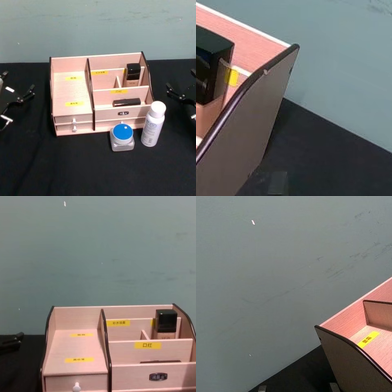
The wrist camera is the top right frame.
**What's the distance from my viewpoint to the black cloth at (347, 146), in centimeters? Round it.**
40 cm

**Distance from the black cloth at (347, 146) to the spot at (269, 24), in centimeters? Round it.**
20 cm

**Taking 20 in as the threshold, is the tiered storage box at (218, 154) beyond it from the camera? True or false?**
false

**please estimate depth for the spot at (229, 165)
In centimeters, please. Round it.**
24 cm

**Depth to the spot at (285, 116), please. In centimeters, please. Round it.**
42 cm

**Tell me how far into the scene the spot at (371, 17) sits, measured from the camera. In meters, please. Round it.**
0.38 m

